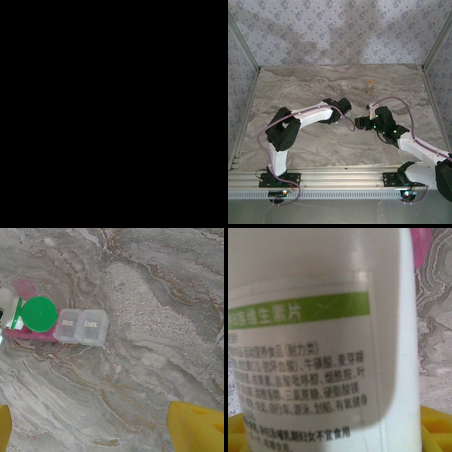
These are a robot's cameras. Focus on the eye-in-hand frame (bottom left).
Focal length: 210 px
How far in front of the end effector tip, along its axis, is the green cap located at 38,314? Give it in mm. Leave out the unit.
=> 141
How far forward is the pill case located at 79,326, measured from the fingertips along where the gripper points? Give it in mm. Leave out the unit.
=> 144
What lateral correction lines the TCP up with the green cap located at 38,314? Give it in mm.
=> left by 52
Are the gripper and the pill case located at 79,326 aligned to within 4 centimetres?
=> Yes
